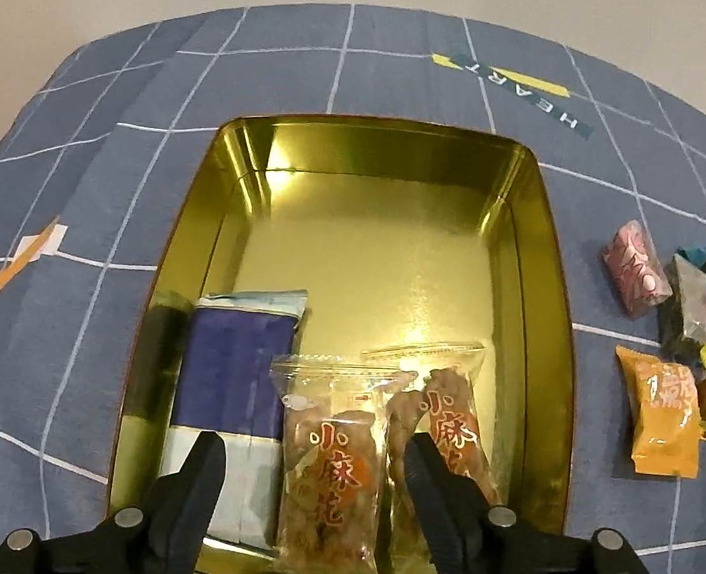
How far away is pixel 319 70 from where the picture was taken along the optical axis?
30.5 centimetres

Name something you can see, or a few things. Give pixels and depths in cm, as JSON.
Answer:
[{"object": "flat packet", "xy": [233, 390], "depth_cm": 16.4}, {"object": "counter", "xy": [61, 321], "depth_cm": 19.1}, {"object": "tin", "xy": [545, 301], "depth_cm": 17.1}]

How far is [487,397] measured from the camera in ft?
0.59

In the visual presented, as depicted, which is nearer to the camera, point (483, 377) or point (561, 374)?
point (561, 374)

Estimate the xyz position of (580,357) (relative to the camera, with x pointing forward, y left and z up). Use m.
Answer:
(0.190, -0.128, -0.035)

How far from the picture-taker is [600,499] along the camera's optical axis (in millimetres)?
154

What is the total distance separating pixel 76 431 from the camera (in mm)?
161

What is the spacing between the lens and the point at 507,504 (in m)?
0.16

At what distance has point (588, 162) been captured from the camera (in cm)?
26.3

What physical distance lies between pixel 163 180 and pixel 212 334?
5.45 inches

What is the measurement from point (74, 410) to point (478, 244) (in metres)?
0.25

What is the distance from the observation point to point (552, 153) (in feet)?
0.86

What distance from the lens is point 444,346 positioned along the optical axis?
19.1cm

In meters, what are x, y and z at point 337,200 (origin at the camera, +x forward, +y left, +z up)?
(0.232, 0.009, 0.052)

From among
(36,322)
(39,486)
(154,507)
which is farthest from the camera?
(36,322)

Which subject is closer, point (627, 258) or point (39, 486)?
point (39, 486)

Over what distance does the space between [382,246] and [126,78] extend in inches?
13.51

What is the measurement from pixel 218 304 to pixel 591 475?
21.2cm
